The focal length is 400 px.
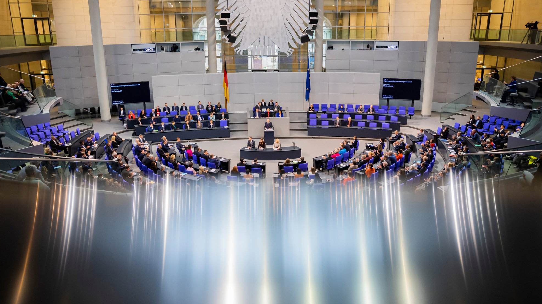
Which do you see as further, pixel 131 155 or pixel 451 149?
pixel 131 155

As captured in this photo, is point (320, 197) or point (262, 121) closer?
point (320, 197)

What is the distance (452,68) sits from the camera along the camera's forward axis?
21652mm

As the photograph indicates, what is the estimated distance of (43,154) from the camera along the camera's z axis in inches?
394

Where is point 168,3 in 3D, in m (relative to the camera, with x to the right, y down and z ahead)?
(-6.00, -8.67, 23.28)

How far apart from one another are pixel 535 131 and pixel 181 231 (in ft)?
27.4

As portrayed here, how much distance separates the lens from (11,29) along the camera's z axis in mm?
21172

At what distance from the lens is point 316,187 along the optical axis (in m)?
9.76

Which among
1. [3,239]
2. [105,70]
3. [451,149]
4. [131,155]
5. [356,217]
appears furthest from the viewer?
[105,70]

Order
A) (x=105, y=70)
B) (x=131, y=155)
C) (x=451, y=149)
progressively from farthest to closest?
(x=105, y=70), (x=131, y=155), (x=451, y=149)

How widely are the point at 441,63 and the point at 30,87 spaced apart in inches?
790

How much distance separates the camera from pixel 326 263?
16.3 feet

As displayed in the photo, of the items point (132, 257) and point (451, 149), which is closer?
point (132, 257)

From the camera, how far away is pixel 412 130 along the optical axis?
18.8 metres

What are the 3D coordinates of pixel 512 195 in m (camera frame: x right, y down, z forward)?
(3.44, 0.62, 5.71)

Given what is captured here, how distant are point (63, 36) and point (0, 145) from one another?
52.7 feet

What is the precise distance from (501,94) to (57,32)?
73.2 ft

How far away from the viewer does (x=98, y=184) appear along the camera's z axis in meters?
6.98

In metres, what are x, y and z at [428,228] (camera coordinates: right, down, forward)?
(2.13, 1.04, 5.44)

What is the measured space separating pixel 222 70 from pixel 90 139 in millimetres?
10560

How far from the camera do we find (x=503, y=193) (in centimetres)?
583

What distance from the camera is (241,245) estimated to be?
535 cm

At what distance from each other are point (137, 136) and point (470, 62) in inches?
683
